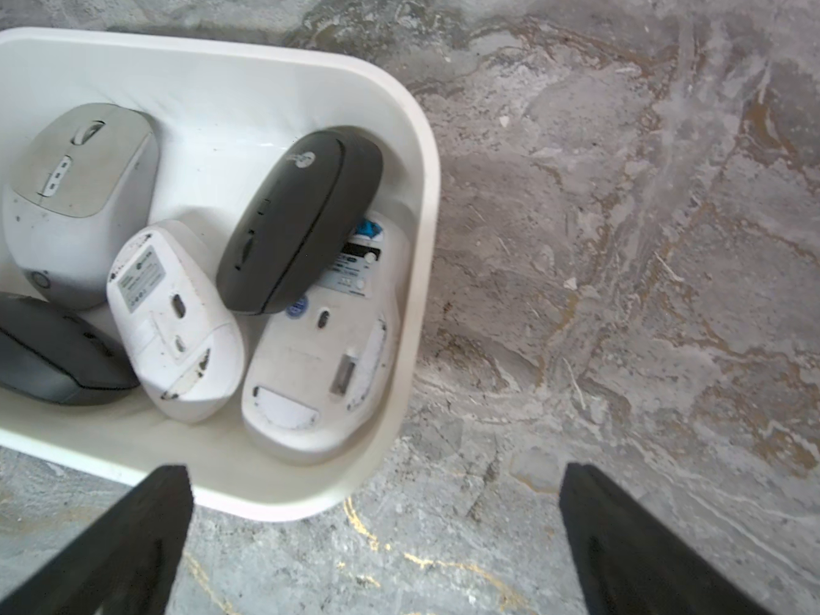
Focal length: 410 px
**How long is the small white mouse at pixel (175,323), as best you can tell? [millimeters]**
92 millimeters

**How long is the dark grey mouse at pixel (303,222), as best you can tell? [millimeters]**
92 millimeters

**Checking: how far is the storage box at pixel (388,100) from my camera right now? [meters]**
0.165 meters

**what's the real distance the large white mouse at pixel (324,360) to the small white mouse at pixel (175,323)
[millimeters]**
75 millimeters

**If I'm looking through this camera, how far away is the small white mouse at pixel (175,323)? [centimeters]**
19.2 centimeters

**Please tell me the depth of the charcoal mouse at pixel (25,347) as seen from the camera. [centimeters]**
17.6 centimeters

